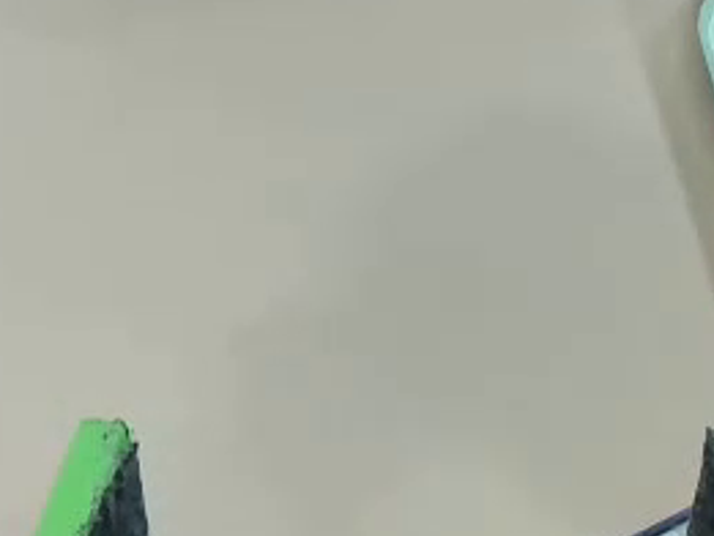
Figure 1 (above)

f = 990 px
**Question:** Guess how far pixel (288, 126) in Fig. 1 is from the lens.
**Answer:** 33.9 cm.

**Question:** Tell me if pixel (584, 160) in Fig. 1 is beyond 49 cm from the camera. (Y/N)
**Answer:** N.

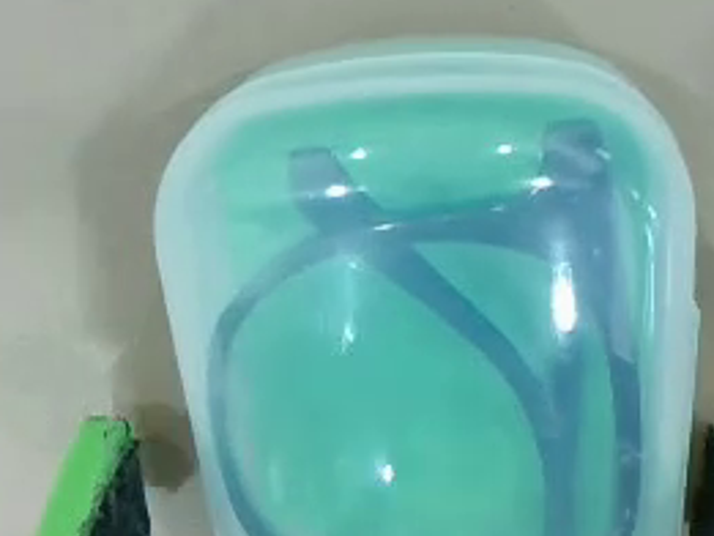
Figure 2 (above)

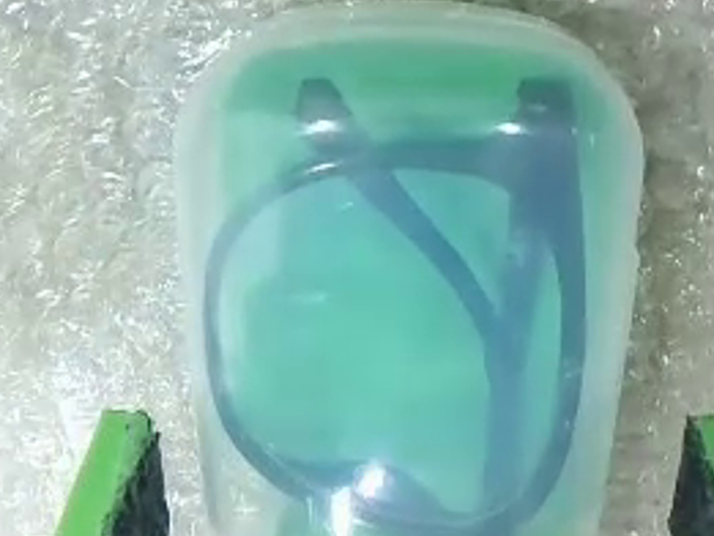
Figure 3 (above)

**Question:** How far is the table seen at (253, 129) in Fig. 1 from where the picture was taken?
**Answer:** 33.8 cm.

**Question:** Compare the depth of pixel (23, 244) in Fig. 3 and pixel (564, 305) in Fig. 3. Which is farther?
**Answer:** Pixel (23, 244) in Fig. 3.

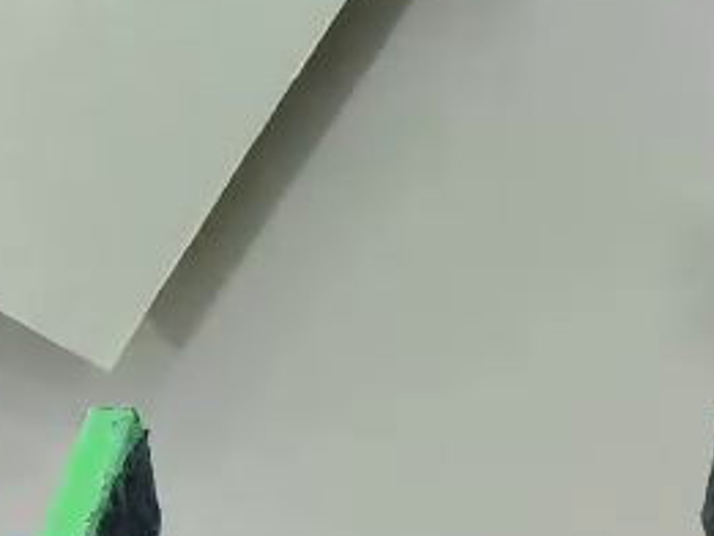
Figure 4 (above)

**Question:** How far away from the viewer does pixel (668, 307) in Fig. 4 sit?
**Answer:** 33.9 cm.

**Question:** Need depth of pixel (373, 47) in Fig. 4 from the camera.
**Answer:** 36.9 cm.

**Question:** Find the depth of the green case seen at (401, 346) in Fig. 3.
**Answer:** 12.8 cm.

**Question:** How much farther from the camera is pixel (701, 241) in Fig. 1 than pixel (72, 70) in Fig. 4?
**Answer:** 6.0 cm.

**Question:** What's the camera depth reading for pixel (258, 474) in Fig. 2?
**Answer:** 12.9 cm.

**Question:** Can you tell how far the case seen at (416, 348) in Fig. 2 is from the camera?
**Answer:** 11.9 cm.

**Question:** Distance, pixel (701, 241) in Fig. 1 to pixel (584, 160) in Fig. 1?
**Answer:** 6.5 cm.

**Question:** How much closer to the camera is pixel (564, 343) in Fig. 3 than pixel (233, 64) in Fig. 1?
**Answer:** 20.2 cm.

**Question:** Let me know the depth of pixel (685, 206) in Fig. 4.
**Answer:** 34.0 cm.

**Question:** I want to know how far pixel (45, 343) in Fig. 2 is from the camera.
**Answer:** 14.9 cm.

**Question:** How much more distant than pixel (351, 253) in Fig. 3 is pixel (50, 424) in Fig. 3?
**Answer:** 5.0 cm.

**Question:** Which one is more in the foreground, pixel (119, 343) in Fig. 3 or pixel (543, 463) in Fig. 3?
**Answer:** Pixel (543, 463) in Fig. 3.

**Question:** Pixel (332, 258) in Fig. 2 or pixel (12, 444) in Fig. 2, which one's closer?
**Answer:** Pixel (332, 258) in Fig. 2.

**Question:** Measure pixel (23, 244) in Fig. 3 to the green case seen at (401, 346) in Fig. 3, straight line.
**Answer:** 7.1 cm.

